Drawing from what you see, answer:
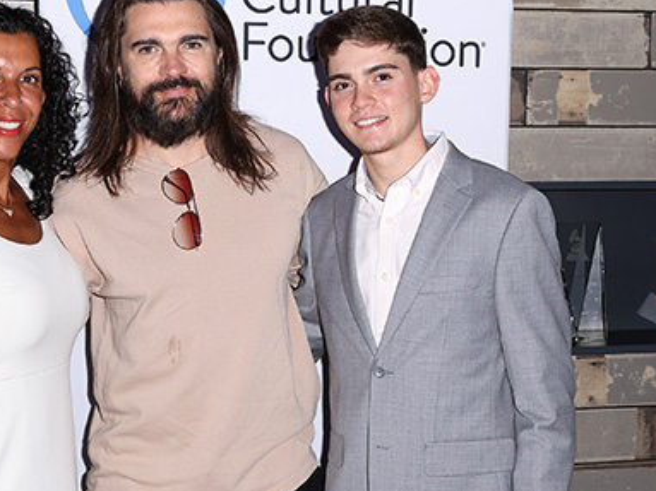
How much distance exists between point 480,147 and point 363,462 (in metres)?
0.89

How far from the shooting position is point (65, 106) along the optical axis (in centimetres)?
204

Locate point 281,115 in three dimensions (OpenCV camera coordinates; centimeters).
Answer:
(-10, -29, 239)

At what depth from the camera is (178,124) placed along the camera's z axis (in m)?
2.00

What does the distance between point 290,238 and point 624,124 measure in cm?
112

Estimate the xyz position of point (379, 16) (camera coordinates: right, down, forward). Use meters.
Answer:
(0.09, -0.42, 1.93)

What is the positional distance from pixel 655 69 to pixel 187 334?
1500 mm

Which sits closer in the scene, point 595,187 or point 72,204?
point 72,204

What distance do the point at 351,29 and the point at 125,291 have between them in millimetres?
632

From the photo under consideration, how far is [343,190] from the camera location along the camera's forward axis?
6.71 ft

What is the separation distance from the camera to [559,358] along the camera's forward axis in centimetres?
184

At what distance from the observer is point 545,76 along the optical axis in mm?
2698

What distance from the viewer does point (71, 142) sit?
6.82ft

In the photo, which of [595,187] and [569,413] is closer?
[569,413]

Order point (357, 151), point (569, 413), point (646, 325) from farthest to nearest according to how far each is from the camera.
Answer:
point (646, 325) → point (357, 151) → point (569, 413)

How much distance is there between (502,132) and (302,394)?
2.79ft

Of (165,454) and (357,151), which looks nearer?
(165,454)

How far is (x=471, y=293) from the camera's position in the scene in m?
1.85

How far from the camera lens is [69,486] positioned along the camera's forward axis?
6.20ft

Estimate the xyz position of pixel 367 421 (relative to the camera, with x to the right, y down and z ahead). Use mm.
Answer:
(70, 315, 1900)

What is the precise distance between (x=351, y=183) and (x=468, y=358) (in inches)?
16.3

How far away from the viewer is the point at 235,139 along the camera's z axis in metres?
2.08

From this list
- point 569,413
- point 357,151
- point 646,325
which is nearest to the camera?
point 569,413
